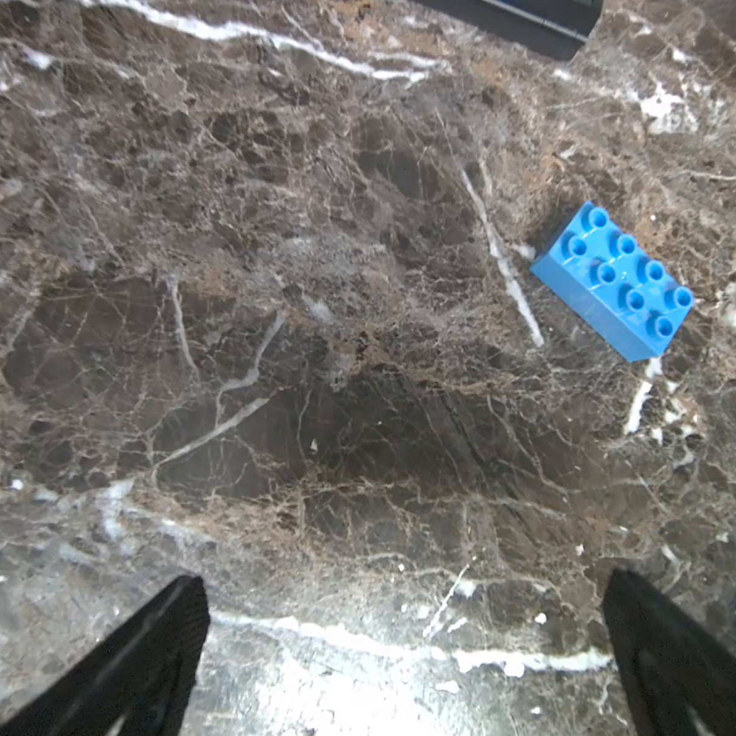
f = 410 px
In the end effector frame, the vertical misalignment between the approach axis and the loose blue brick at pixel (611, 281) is 3.7 centimeters up.
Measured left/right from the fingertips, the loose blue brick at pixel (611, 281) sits 8.8 centimeters to the right.
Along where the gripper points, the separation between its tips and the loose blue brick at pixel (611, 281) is 10.5 centimeters.
